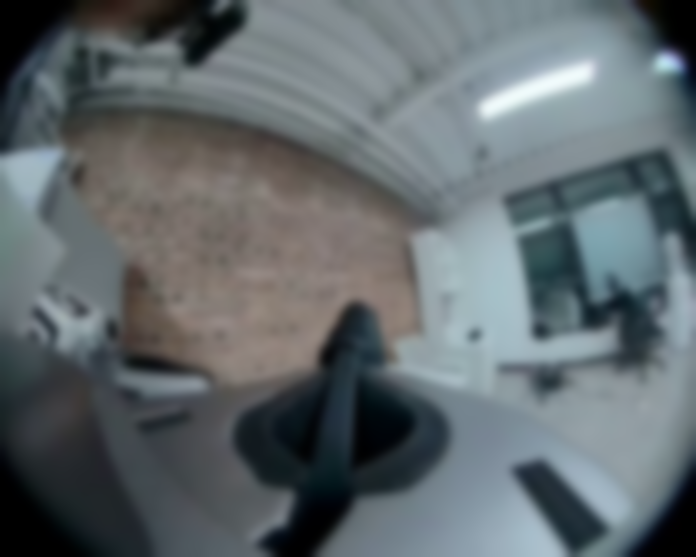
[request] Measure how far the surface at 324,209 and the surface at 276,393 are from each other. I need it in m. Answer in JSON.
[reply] {"value_m": 1.27}
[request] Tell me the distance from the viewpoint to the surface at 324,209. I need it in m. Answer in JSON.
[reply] {"value_m": 1.20}
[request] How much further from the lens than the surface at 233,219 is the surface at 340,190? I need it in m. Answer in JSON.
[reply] {"value_m": 0.57}
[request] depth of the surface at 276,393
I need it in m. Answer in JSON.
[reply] {"value_m": 0.07}
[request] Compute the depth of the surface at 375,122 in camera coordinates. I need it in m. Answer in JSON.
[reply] {"value_m": 1.24}
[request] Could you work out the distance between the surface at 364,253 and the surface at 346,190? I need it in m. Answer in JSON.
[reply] {"value_m": 0.59}
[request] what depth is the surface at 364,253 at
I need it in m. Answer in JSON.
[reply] {"value_m": 1.38}
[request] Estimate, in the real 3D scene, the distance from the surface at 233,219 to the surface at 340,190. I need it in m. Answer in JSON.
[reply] {"value_m": 0.90}
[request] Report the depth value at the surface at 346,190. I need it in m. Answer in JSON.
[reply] {"value_m": 1.40}
